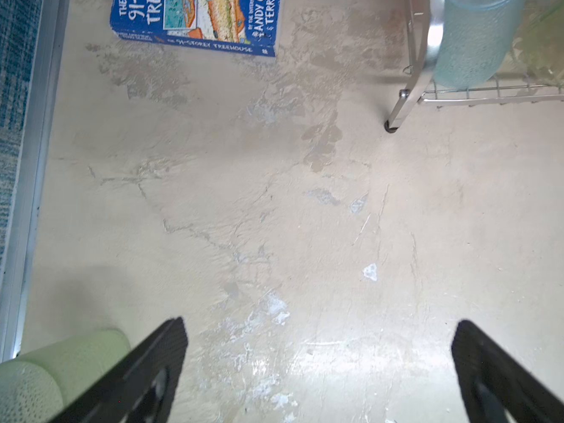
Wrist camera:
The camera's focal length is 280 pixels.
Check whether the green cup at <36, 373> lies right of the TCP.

Nope.

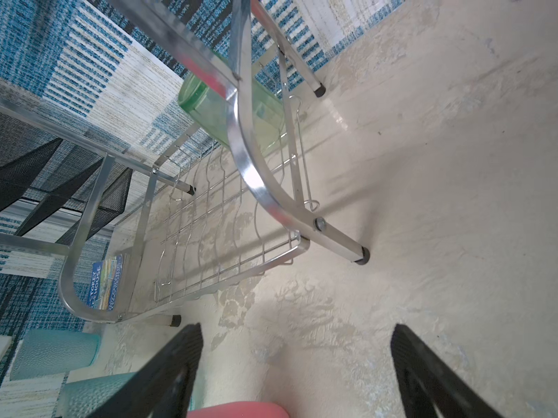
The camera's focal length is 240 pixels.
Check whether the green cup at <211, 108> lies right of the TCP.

Nope.

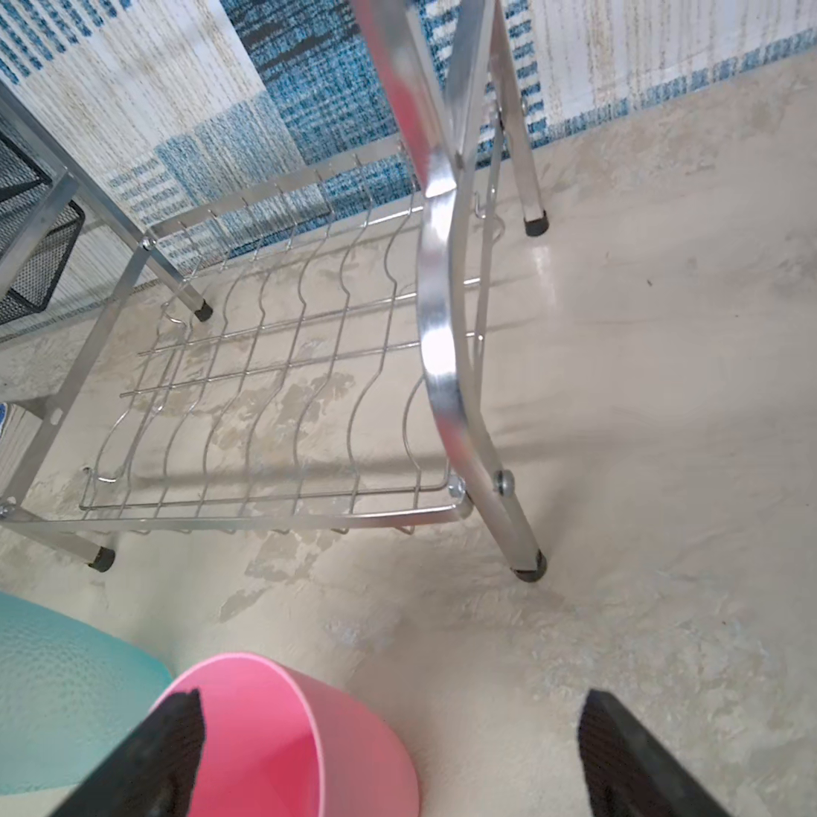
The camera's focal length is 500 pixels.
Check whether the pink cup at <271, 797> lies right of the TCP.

Nope.

